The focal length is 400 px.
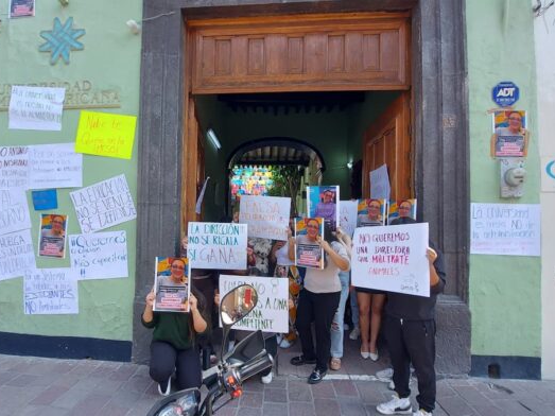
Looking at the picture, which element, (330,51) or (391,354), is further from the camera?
(330,51)

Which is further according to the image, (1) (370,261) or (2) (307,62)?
(2) (307,62)

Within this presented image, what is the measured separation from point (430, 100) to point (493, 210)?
4.20 ft

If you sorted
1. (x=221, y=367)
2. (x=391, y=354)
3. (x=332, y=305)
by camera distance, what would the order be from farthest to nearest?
(x=332, y=305) → (x=391, y=354) → (x=221, y=367)

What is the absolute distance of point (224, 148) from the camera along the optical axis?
993cm

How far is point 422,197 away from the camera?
4.20 meters

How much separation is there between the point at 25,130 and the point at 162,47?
1.84 metres

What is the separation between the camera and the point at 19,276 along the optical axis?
438cm

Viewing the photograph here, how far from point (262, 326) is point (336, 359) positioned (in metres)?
0.97

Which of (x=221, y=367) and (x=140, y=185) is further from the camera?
(x=140, y=185)

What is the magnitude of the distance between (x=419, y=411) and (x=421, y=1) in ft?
12.8

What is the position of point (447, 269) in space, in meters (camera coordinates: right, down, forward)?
(1.70, 0.61, 4.17)

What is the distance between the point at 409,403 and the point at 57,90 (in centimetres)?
474

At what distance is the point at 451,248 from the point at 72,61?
15.0ft

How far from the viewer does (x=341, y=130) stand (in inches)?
410

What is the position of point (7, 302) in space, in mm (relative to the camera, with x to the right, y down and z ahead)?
(-3059, 1078, 4379)

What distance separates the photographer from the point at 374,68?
15.1 feet

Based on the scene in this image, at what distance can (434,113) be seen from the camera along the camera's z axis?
424 cm

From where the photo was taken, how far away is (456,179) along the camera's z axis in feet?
13.7

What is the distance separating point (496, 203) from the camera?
164 inches

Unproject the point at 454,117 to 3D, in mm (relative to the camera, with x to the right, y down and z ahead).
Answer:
(1792, -921, 4217)

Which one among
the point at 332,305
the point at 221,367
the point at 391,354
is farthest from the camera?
the point at 332,305

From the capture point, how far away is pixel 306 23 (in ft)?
15.1
